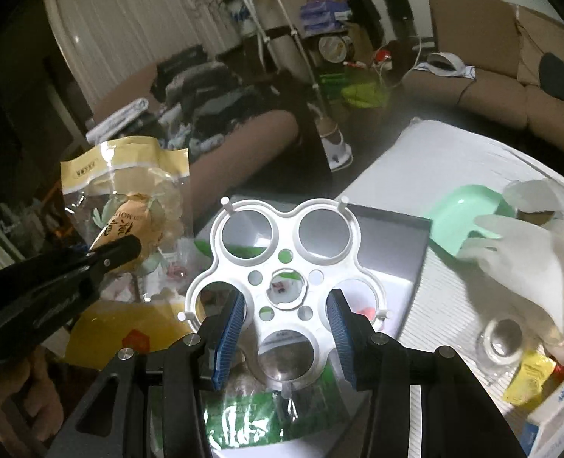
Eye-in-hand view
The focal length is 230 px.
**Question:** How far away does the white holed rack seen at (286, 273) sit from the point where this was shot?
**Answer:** 135 mm

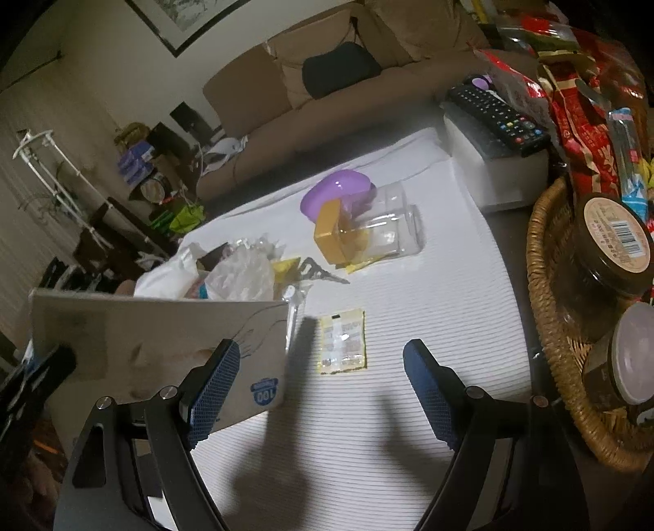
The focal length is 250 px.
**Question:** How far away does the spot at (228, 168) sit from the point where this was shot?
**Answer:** 1112 mm

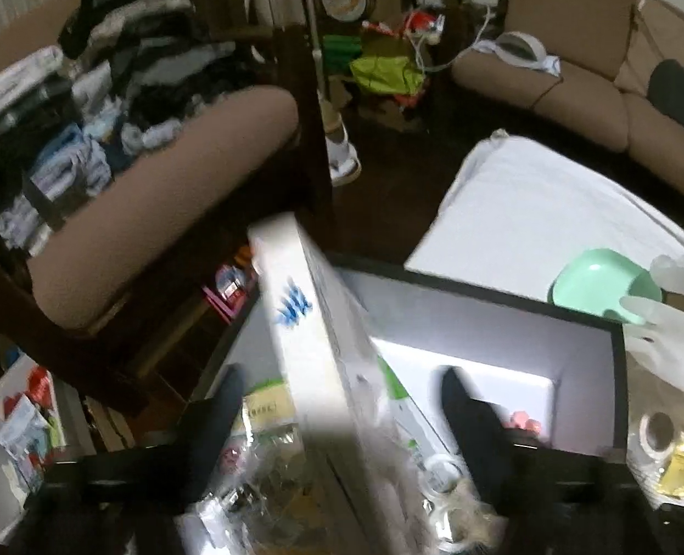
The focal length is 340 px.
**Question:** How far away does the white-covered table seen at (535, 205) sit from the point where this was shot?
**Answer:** 437 mm

